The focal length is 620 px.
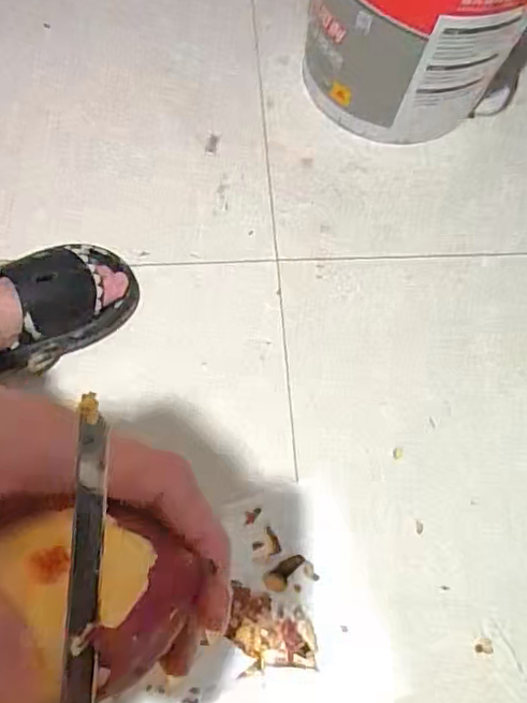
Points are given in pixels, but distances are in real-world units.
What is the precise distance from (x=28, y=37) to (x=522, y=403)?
3.115 ft

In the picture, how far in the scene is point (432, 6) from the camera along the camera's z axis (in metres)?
0.673

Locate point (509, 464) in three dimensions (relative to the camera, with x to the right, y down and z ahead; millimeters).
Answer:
(287, 127, 770)

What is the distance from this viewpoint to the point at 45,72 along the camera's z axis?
0.994m

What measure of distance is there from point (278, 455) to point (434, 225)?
38.0cm

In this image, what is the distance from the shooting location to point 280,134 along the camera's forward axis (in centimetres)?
88.4

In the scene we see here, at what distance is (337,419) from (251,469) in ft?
0.400

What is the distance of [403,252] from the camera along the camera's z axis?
83.8cm

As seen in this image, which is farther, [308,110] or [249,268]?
[308,110]

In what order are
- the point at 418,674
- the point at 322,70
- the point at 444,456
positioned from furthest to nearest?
the point at 322,70
the point at 444,456
the point at 418,674

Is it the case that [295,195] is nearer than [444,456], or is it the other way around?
[444,456]

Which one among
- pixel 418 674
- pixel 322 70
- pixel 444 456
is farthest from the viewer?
pixel 322 70

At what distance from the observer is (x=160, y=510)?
18.5 centimetres

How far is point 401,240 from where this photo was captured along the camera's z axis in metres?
0.842

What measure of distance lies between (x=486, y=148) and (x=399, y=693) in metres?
0.718

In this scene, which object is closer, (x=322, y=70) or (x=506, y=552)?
(x=506, y=552)

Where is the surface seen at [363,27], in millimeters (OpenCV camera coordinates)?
(120, -402, 745)

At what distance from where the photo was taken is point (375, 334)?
2.637 feet

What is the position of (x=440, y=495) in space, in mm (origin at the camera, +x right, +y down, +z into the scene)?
(200, 160, 746)

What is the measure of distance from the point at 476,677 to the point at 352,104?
2.339 ft

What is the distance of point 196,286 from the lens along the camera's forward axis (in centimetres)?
79.6

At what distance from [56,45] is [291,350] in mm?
677

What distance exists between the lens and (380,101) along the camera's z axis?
828mm
